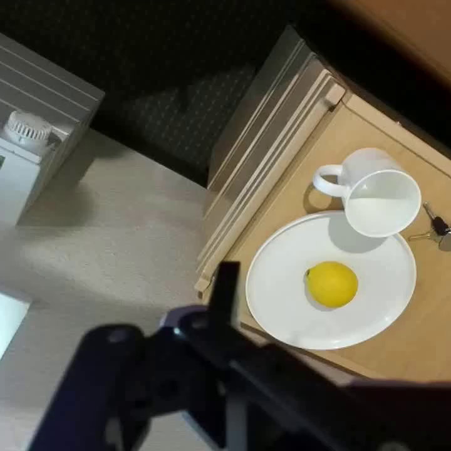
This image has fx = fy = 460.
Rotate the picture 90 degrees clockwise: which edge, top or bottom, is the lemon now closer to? bottom
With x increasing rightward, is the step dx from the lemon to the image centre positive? no
